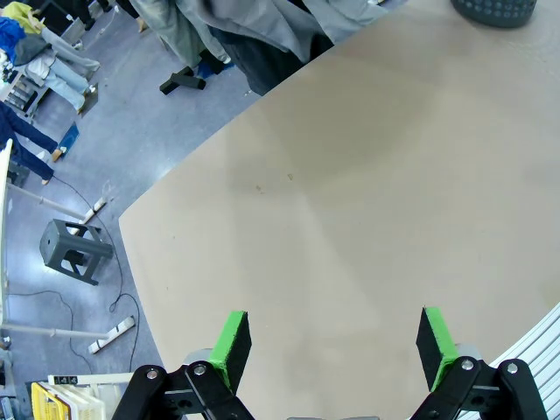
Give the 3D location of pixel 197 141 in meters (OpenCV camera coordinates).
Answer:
(-0.499, -0.445, 1.859)

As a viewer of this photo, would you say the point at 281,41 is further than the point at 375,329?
Yes

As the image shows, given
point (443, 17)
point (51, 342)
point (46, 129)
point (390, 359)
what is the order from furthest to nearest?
1. point (46, 129)
2. point (51, 342)
3. point (443, 17)
4. point (390, 359)

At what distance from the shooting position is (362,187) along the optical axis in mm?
453

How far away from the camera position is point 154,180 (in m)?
1.909

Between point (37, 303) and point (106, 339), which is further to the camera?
point (37, 303)

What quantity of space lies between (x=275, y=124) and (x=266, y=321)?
33.3 centimetres

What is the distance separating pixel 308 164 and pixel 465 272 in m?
0.287

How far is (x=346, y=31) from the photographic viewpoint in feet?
1.800

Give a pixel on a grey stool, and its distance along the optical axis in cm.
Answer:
[75, 249], 166.9 cm

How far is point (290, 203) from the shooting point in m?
0.492

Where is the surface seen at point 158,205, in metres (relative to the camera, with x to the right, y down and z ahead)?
(-0.242, -0.018, 0.609)

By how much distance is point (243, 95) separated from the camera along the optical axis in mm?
1822

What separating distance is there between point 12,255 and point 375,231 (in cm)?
390.7

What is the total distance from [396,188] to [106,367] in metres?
2.038

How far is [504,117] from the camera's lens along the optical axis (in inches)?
15.27

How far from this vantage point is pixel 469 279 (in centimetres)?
35.6

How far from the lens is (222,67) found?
1.989m
